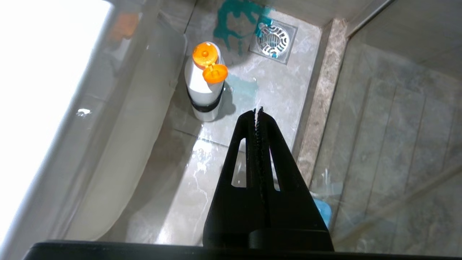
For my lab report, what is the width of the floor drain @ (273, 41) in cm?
About 10.2 cm.

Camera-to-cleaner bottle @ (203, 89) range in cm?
About 31.7 cm.

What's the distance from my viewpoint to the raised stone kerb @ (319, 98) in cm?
About 52.7 cm.

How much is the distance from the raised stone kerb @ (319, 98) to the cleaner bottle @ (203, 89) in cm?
About 31.8 cm.

